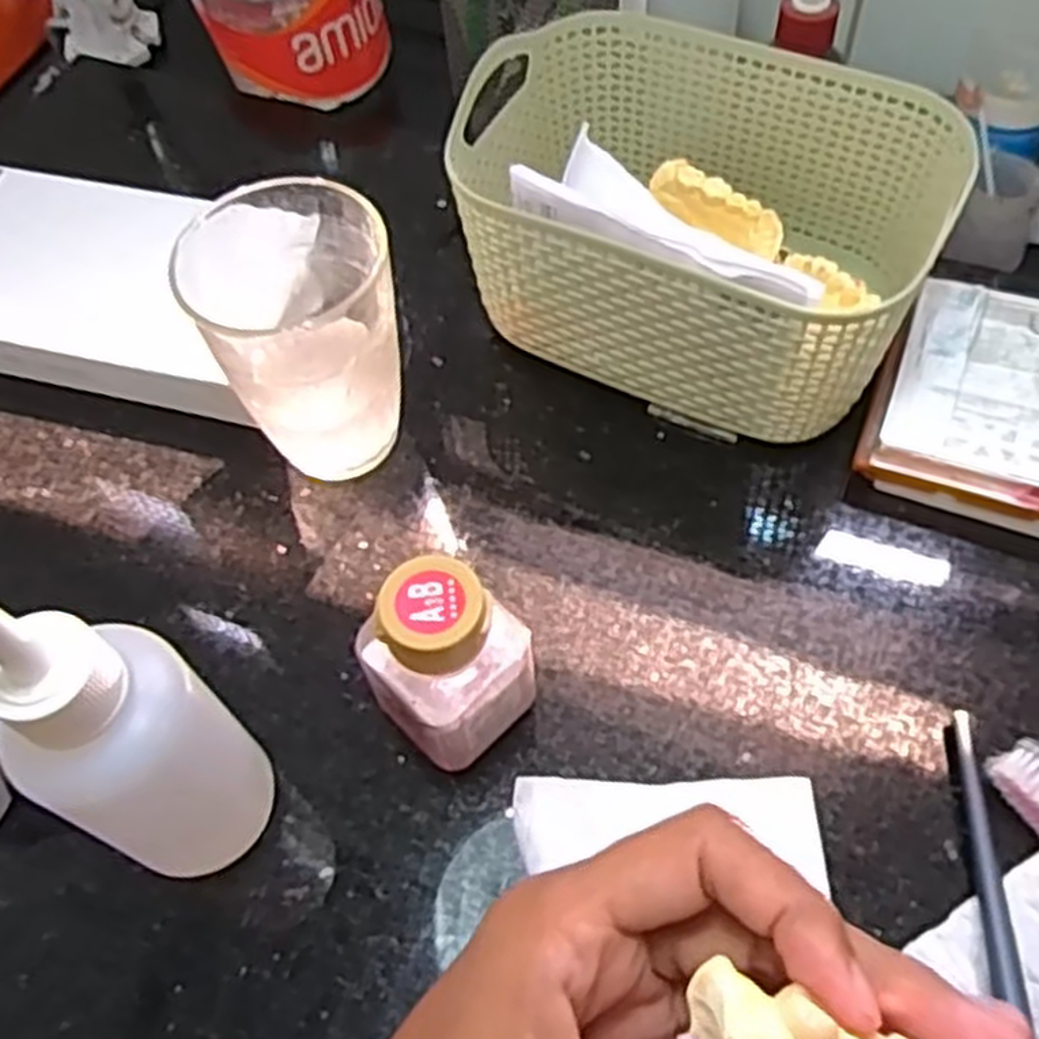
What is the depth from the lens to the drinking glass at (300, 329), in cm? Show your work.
Edges: (315, 177), (317, 481)
Physical size parallel to the image plane ≈ 10.7 cm
Size in the image = sqrt((317 - 315)^2 + (481 - 177)^2) = 304 px
Focal length ≈ 1000 px
Distance = focal length * physical size / size in the image = 1000 * 10.7 / 304 = 35.2 cm
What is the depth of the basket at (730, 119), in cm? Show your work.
Edges: (444, 145), (927, 277)
Physical size parallel to the image plane ≈ 18.9 cm
Size in the image = sqrt((927 - 444)^2 + (277 - 145)^2) = 501 px
Distance = focal length * physical size / size in the image = 1000 * 18.9 / 501 = 37.7 cm
